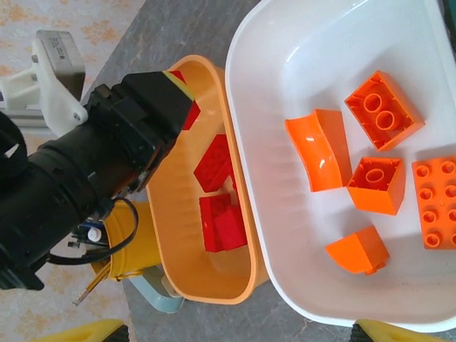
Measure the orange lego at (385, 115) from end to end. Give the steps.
Physical size ~ 4.9 cm
Edge pixels: (363, 84), (403, 139)
Size in the image = sqrt((403 - 363)**2 + (139 - 84)**2) = 68 px
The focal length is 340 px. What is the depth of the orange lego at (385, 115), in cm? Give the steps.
Distance = focal length * physical size / size in the image = 340 * 4.9 / 68 = 24.5 cm
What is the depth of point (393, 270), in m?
0.271
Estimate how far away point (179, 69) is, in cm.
34.3
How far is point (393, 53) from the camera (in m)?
0.248
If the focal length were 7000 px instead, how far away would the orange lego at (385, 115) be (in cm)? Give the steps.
Distance = focal length * physical size / size in the image = 7000 * 4.9 / 68 = 504.4 cm
